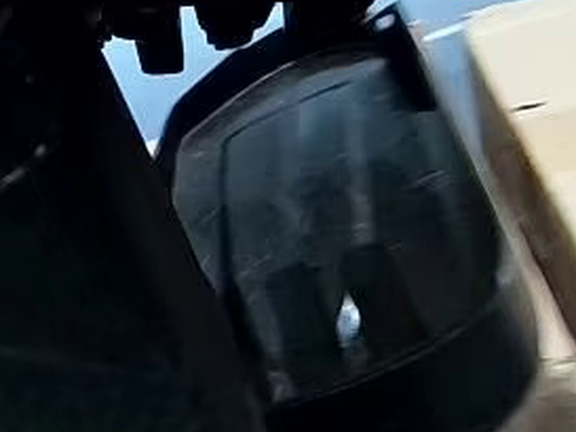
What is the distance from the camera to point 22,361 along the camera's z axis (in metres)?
0.063

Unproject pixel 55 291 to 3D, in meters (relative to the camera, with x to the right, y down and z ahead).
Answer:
(-0.023, 0.008, 0.061)

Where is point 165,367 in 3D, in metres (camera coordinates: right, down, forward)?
(-0.014, 0.017, 0.070)

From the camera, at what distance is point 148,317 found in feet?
0.220

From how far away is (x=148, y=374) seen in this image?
0.069 m

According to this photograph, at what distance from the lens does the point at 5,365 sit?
0.063m

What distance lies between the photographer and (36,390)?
6.5 cm

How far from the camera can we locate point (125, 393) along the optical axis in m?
0.068

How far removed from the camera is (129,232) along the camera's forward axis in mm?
65

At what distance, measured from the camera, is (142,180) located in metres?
0.067

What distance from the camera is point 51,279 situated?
2.38 inches
